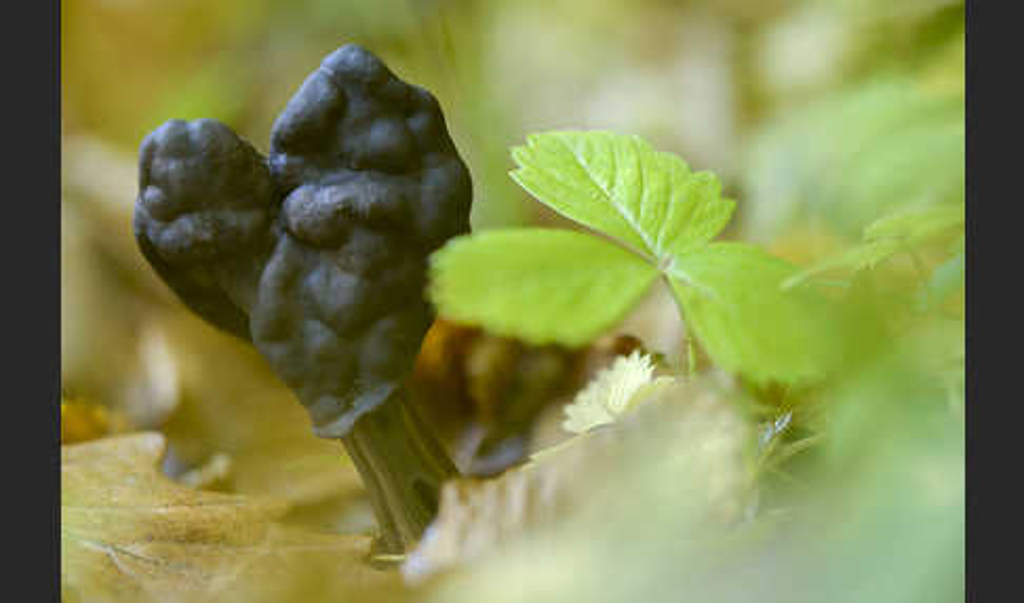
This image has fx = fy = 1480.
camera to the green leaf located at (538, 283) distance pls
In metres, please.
0.163 m
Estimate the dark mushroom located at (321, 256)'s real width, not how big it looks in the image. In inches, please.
1.5 in
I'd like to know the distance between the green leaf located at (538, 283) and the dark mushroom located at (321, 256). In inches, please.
1.7 in
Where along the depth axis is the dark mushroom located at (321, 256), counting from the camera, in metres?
0.194 m
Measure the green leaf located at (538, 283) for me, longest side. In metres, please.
0.024 m
